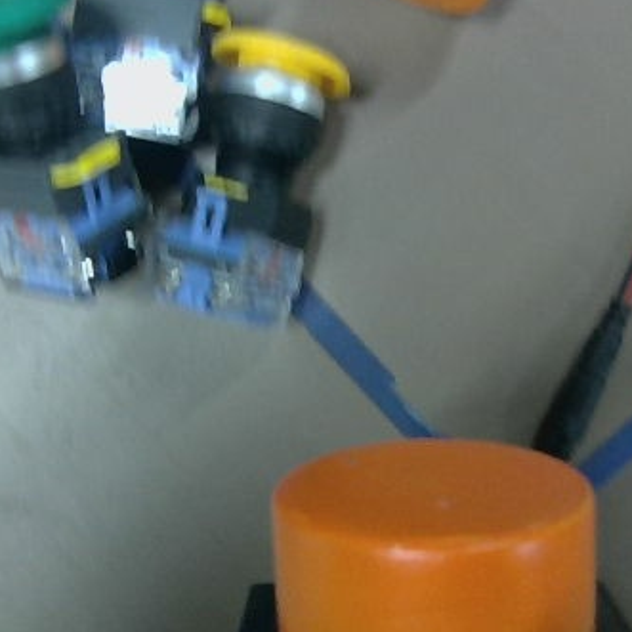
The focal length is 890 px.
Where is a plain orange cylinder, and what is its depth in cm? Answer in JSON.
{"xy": [436, 558], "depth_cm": 11.2}
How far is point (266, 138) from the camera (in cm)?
23.4
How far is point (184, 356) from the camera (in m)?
0.267
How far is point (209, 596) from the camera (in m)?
0.271
